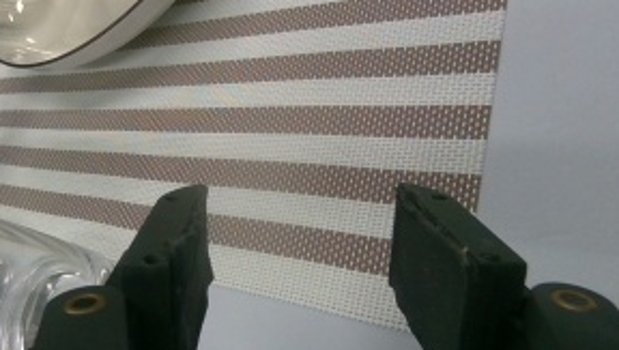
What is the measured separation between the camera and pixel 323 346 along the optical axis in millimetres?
145

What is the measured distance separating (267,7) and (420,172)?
0.103 m

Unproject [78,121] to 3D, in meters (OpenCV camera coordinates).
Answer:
(-0.120, -0.028, 0.232)

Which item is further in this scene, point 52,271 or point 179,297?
point 52,271

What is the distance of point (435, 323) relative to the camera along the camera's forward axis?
0.084 meters

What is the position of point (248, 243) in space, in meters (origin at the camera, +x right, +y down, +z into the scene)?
(-0.022, 0.025, 0.168)

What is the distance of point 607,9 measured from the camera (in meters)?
0.146

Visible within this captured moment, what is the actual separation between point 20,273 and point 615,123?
222mm

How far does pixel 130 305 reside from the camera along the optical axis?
0.069 meters

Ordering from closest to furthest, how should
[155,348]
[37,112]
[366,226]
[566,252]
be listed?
[155,348] < [566,252] < [366,226] < [37,112]

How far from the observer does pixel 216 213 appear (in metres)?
0.178

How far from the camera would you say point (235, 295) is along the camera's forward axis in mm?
163

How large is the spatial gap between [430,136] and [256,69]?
78mm

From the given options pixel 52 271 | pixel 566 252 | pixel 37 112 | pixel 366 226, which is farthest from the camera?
pixel 37 112

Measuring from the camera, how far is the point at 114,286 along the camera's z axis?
2.74 inches

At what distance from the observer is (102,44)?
198 millimetres

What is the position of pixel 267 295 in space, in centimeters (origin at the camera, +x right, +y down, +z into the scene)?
(-1.5, 4.1, 15.8)

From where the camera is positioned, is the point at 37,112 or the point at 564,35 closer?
the point at 564,35

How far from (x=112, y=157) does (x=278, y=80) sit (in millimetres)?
89

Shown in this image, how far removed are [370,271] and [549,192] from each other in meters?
0.054

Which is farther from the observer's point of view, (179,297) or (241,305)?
(241,305)

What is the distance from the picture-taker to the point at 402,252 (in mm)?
99

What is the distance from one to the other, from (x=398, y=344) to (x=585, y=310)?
0.076 m
